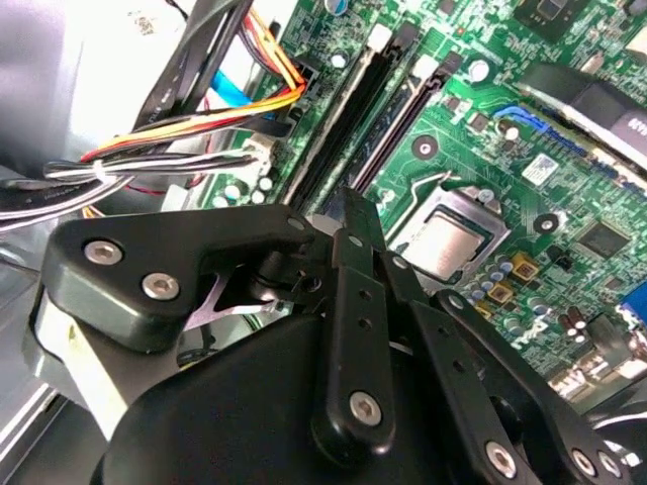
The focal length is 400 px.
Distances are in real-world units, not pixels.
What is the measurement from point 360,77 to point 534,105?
2.77 inches

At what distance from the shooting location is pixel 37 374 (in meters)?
0.086

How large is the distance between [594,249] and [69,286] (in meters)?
0.228

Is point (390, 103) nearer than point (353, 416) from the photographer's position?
No

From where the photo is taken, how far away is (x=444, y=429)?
0.074 metres

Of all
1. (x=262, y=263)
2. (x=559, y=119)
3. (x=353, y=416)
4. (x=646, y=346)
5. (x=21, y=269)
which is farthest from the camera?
(x=646, y=346)

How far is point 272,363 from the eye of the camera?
74mm

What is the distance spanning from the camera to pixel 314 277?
116mm

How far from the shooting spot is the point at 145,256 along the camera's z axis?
3.11 inches

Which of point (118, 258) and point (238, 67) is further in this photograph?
point (238, 67)

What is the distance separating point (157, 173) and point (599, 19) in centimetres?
18.2

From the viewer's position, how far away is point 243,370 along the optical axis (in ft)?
0.227

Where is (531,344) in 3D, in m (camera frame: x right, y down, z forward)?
(0.128, 0.064, 0.243)

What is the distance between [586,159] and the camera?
0.600 ft

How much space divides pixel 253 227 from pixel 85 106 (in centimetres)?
16.5

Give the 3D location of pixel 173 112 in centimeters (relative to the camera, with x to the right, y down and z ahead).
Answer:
(-5.4, -4.6, 14.4)

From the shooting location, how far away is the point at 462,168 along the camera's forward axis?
0.191m

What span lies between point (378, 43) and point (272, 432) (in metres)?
0.138

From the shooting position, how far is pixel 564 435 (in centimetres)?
8.4

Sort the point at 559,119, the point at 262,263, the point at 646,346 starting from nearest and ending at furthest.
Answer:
the point at 262,263 → the point at 559,119 → the point at 646,346

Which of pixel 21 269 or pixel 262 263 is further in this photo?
pixel 21 269

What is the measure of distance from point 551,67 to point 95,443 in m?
0.289

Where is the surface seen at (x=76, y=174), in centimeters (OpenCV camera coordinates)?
(-9.2, -2.4, 14.9)
